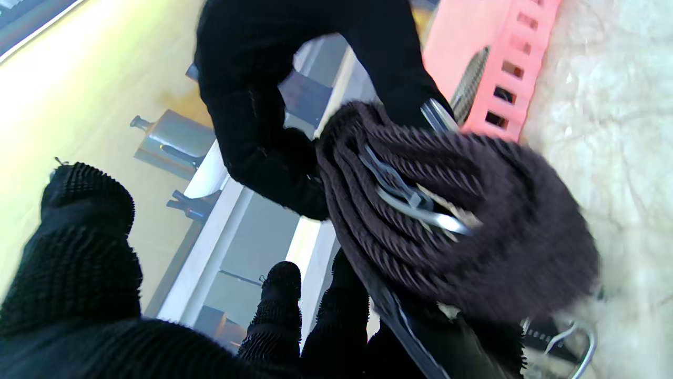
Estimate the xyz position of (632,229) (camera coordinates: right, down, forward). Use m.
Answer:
(0.160, 0.016, 0.149)

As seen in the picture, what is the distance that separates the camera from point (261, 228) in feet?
1.497

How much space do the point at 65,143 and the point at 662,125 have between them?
0.597 metres

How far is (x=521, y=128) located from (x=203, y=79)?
26.5 cm

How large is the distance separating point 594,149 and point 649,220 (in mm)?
61

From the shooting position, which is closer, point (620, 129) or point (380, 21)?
point (380, 21)

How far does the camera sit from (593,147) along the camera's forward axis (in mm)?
186

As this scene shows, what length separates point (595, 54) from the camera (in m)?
0.209

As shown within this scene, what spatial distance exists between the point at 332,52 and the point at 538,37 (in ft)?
1.598

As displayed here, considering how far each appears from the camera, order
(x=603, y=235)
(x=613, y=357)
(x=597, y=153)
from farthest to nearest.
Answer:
(x=597, y=153)
(x=603, y=235)
(x=613, y=357)

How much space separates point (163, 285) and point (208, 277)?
56 mm

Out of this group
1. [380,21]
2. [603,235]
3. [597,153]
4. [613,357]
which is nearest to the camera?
[380,21]

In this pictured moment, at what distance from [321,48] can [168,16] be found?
1.020 feet

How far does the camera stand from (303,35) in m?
0.117

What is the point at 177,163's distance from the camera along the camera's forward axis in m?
0.442

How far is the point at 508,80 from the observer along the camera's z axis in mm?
255

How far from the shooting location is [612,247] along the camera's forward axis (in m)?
0.155

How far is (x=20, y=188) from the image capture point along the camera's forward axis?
1.164 feet

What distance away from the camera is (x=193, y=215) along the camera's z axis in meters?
0.423

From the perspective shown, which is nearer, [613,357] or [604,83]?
[613,357]

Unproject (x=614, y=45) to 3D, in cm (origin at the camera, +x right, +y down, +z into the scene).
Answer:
(19.9, -10.7, 19.5)

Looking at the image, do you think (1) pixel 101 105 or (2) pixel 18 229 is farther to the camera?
(1) pixel 101 105

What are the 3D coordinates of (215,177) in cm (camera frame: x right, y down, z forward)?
(-18.0, -3.5, 45.7)
